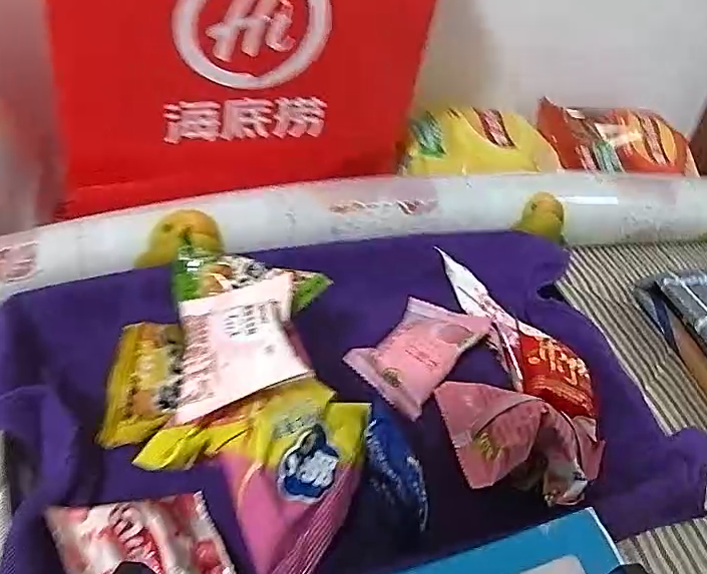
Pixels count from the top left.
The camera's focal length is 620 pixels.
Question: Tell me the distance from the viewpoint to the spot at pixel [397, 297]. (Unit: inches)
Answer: 15.3

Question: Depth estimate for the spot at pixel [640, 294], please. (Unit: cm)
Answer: 44.5

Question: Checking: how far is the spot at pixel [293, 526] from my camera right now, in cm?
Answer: 23.1

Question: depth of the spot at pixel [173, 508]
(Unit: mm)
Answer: 256

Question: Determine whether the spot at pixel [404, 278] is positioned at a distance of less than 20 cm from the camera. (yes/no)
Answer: no

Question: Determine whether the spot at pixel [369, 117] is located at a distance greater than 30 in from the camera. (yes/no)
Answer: no

